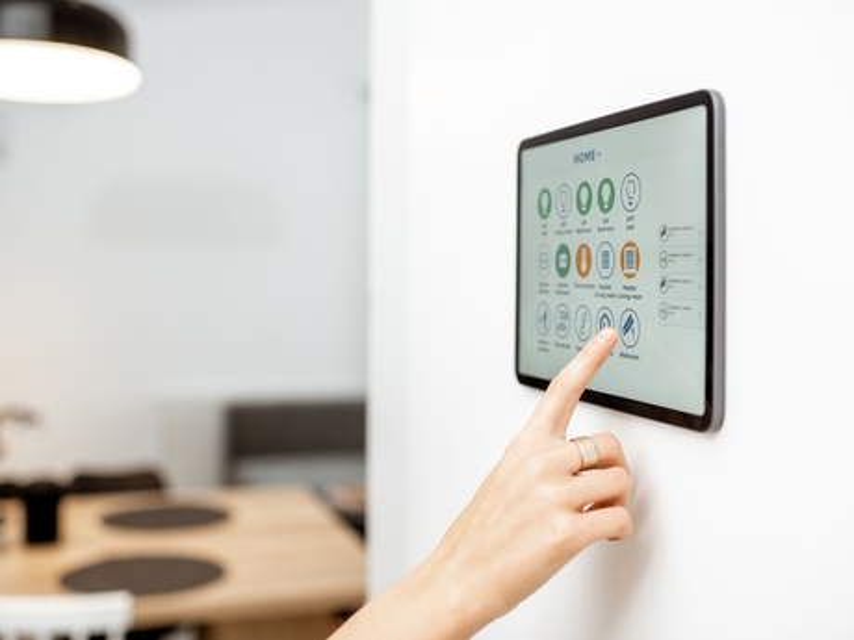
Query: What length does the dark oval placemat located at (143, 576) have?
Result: 37.0 cm
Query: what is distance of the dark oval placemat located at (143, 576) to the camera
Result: 319.4 cm
